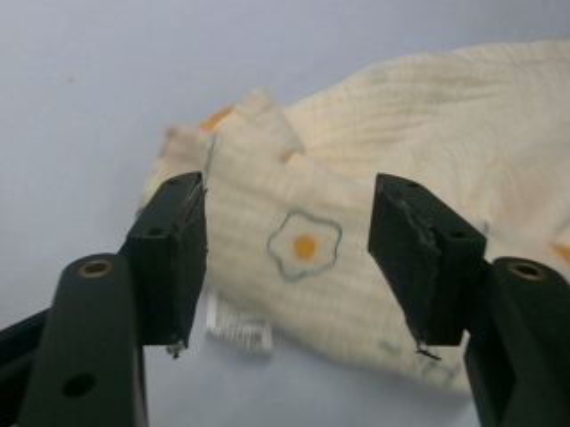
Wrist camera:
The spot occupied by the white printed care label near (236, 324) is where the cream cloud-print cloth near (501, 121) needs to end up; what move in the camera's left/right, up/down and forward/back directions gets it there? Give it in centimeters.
Left 15.5 centimetres, then down 10.6 centimetres, then back 5.5 centimetres.

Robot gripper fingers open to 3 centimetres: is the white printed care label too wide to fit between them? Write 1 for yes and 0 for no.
0

